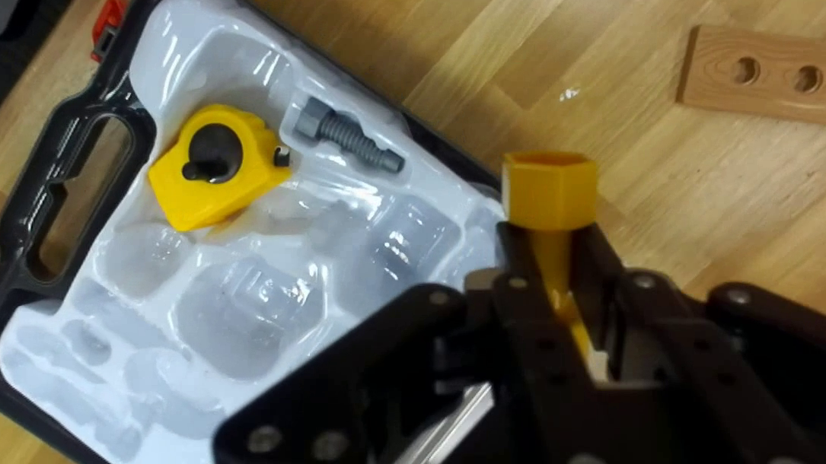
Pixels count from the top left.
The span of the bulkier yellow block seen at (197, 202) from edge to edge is 6.6 cm.
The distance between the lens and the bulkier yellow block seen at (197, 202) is 27.5 cm.
